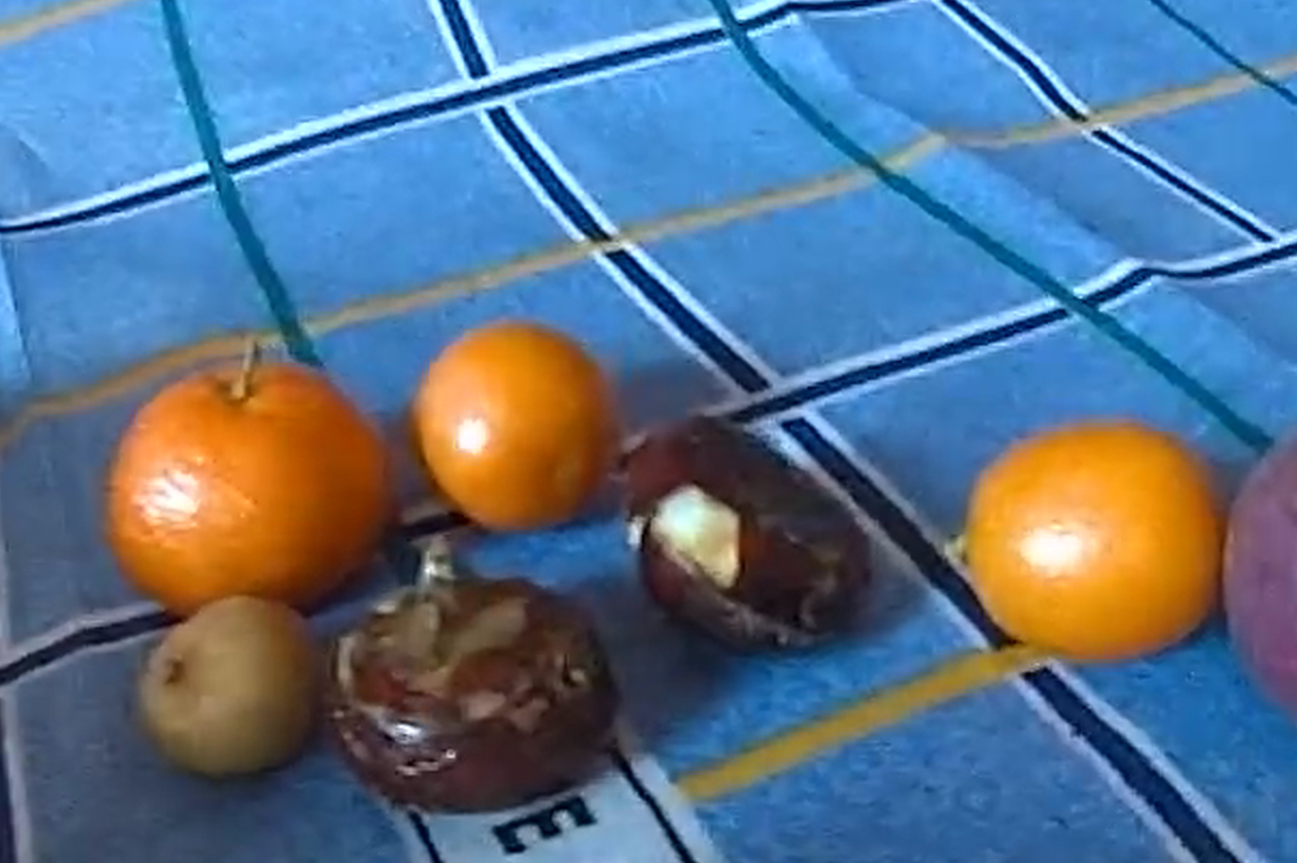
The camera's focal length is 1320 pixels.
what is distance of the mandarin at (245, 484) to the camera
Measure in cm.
Roughly 19.4 cm

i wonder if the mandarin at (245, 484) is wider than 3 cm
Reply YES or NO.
YES

